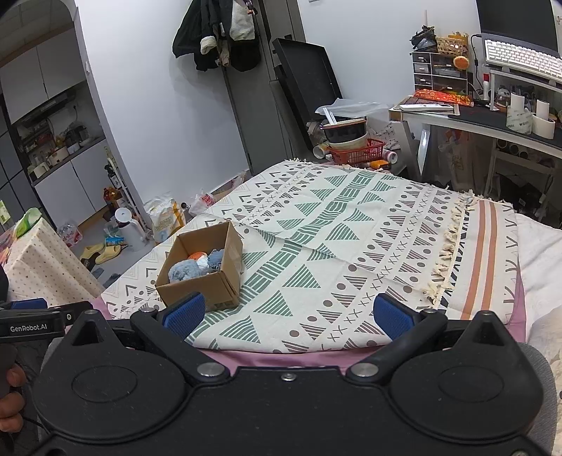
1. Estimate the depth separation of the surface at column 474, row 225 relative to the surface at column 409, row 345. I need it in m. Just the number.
0.458
